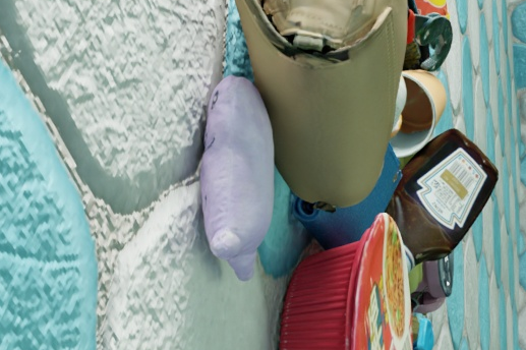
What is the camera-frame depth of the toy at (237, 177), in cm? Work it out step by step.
Opposite edges: (241, 76), (241, 280)
Physical span across the line of sight ≈ 10.9 cm
Apparent span = 280 - 76 = 204 px
Focal length ≈ 930 px
Distance = focal length × physical span / apparent span = 930 × 10.9 / 204 = 49.7 cm
